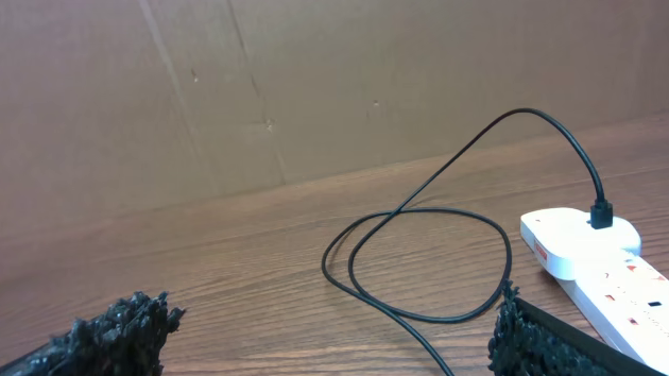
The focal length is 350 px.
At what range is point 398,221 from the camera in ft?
1.499

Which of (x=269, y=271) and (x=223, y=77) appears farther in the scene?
(x=223, y=77)

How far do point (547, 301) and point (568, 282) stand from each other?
0.024 metres

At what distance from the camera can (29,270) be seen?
595mm

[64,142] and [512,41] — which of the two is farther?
[64,142]

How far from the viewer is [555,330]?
0.072 meters

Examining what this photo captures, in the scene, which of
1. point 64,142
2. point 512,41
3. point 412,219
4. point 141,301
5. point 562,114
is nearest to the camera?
point 141,301

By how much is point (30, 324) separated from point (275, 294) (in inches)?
13.60

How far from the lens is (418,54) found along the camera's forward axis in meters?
0.549

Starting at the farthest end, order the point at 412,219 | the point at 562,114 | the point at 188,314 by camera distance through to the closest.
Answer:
the point at 562,114
the point at 412,219
the point at 188,314

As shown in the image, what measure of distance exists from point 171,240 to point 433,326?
447 mm

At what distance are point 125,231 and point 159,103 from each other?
0.248 metres

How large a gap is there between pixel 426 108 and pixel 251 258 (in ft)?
1.225

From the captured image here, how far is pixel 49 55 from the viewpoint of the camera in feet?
1.918

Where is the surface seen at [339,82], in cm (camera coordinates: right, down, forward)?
(0.8, -17.7, 57.6)

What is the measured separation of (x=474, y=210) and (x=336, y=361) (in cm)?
25.8

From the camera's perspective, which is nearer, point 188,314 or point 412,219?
point 188,314

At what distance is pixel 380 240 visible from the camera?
1.409ft

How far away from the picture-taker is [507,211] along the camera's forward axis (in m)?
0.419

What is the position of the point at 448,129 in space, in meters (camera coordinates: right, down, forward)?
(0.198, -0.102, 0.598)

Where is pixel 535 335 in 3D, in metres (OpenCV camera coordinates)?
(0.046, 0.033, 0.078)

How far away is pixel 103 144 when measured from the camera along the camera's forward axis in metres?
0.649

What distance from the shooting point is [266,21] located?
54.2 centimetres
